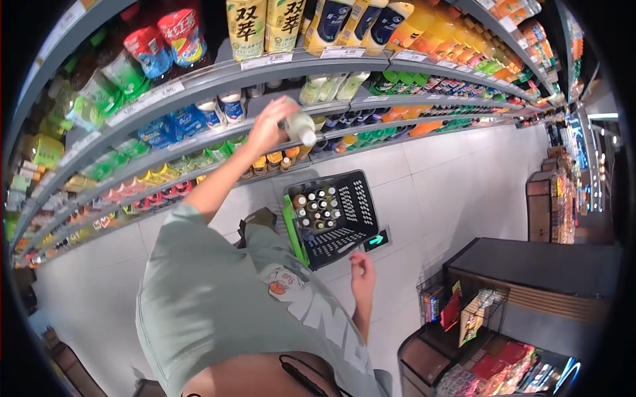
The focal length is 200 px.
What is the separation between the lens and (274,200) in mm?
1447

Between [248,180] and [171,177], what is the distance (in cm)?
55.8

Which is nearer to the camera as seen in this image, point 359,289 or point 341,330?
point 341,330

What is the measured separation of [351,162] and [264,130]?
120.5cm

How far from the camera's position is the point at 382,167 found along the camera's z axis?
1.64m

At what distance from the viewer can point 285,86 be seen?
61.8cm

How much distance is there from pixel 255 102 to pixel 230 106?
0.16m

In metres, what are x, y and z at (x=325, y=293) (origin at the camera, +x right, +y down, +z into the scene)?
(0.017, 0.191, 0.377)

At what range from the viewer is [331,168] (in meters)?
1.54

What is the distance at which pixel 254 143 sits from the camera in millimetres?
416

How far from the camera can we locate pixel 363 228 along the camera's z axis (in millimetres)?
1200

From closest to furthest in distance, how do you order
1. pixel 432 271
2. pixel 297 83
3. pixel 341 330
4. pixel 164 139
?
pixel 341 330
pixel 164 139
pixel 297 83
pixel 432 271

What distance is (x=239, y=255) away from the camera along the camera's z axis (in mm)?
315

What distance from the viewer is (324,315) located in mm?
299

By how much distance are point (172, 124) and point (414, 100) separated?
3.073ft

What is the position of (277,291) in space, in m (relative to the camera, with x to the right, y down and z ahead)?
(-0.057, 0.134, 0.268)

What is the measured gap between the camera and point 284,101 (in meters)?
0.46

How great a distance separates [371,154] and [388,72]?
1.03 metres

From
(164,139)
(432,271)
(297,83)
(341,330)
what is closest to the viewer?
(341,330)

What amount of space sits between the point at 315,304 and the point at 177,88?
0.46m

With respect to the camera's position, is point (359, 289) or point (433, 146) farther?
point (433, 146)

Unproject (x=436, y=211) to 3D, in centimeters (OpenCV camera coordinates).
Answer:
(125.8, 14.0, 187.4)

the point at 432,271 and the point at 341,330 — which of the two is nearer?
the point at 341,330
